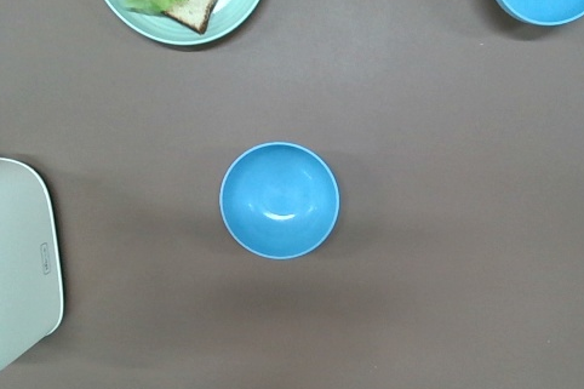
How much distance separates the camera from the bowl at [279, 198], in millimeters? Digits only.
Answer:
573
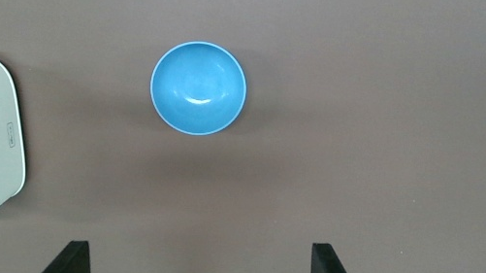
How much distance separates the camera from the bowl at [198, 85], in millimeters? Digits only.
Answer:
573
